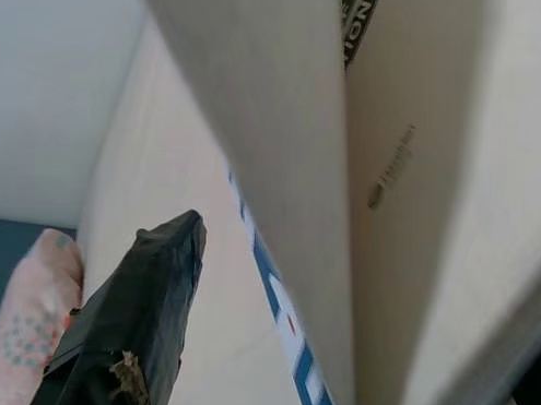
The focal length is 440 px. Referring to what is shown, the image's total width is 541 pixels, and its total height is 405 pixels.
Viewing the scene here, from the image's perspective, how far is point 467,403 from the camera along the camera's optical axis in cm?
7.3

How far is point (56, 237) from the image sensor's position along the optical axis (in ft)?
3.15

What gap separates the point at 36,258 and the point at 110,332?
958 mm

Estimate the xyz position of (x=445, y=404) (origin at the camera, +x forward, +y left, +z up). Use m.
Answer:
(0.074, -0.029, -0.034)

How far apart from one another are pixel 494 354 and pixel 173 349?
5.3 cm

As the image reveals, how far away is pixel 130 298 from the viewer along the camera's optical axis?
7.3 cm

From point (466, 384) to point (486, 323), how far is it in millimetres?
11

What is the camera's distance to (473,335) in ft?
0.23

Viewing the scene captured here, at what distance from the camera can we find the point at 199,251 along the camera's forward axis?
96mm

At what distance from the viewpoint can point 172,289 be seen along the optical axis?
8.0 cm

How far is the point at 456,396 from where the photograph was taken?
0.07 meters

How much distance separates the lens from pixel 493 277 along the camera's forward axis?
0.229ft

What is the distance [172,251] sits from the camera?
0.283 feet

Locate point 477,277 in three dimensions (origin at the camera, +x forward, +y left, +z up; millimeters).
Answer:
(72, -34, -12)

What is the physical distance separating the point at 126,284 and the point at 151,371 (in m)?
0.01

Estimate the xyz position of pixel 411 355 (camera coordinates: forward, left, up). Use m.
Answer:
(0.079, -0.025, -0.027)

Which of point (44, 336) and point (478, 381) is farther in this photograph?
point (44, 336)

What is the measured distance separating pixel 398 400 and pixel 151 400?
4.2 cm

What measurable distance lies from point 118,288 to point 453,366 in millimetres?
56

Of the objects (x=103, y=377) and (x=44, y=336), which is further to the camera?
(x=44, y=336)
